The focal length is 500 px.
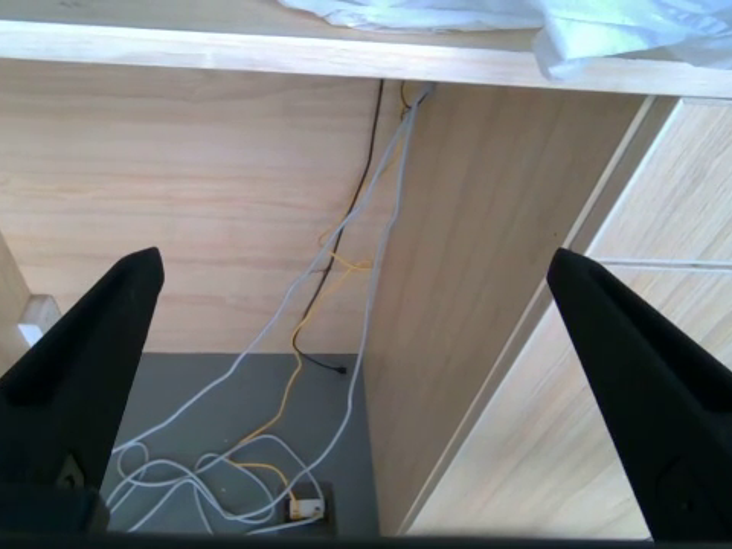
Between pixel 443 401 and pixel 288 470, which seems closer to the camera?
pixel 443 401

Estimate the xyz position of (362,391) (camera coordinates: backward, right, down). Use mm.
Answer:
(-1182, -12, 276)

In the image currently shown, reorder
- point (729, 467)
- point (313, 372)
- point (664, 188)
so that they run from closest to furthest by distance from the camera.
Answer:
point (729, 467) → point (664, 188) → point (313, 372)

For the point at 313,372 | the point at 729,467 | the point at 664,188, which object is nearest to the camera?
the point at 729,467

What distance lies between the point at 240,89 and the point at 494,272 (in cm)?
48.6

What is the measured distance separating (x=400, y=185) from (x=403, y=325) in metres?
0.238

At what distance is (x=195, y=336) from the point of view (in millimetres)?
1166

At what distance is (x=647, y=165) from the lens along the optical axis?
333 mm

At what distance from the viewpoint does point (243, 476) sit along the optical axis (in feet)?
3.380

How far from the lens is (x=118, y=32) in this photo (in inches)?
9.30

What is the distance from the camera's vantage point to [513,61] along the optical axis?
27.9cm

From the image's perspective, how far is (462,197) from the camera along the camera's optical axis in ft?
2.022

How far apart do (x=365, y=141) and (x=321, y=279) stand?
329 millimetres

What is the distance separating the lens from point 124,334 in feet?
0.336

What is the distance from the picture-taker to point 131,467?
101.1 centimetres

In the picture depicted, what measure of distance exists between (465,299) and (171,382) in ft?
2.622

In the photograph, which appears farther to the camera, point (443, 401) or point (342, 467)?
point (342, 467)

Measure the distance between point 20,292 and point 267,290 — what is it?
0.493m

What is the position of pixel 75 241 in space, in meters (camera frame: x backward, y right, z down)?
(-0.934, -0.561, -0.062)

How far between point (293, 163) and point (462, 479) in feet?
1.818

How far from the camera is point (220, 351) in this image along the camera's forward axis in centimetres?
120.8

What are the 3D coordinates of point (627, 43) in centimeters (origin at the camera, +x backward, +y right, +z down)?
(-19.9, 9.6, -8.5)

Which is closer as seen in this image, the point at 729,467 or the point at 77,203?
the point at 729,467
